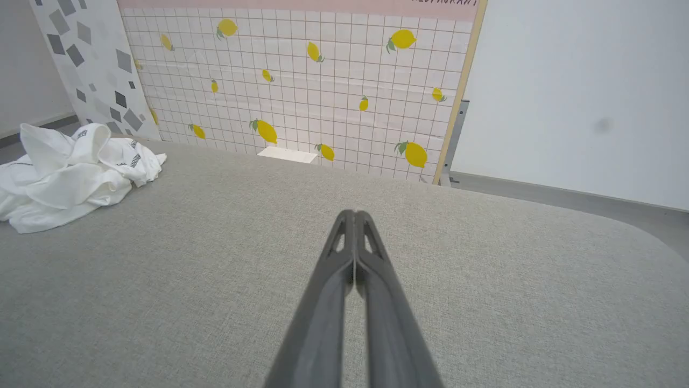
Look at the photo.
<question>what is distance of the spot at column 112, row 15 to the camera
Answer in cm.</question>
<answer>~95.8 centimeters.</answer>
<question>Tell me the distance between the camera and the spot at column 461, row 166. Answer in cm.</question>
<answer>~109.1 centimeters.</answer>
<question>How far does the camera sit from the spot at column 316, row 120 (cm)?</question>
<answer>~97.1 centimeters.</answer>
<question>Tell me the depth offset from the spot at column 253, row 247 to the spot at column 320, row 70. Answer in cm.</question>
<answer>~56.8 centimeters.</answer>
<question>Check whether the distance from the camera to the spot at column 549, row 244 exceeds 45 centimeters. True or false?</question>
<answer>False.</answer>
